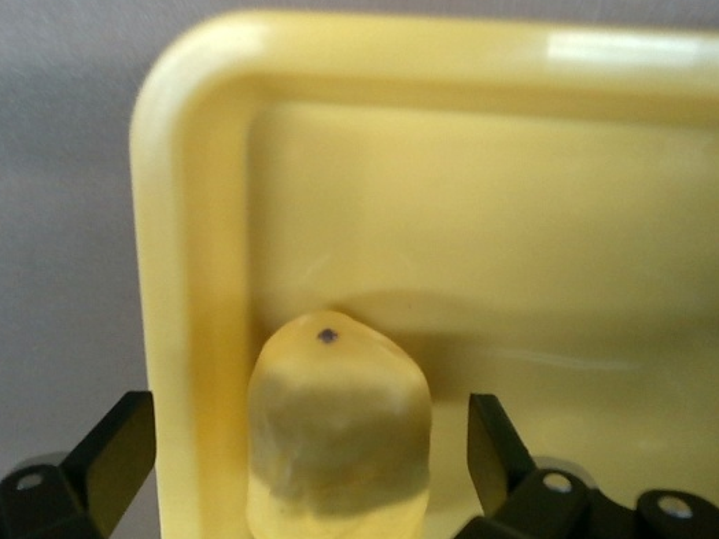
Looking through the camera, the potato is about 145 mm away.
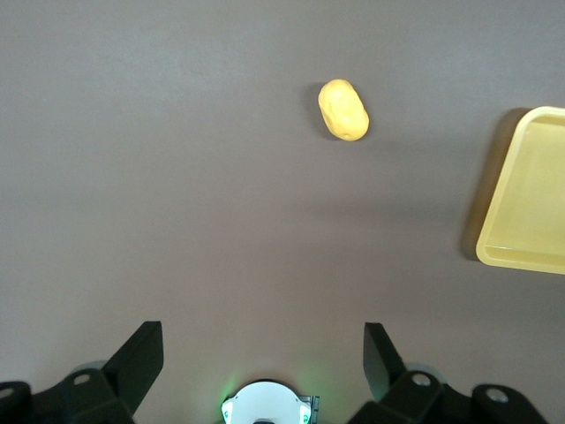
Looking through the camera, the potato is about 468 mm away.
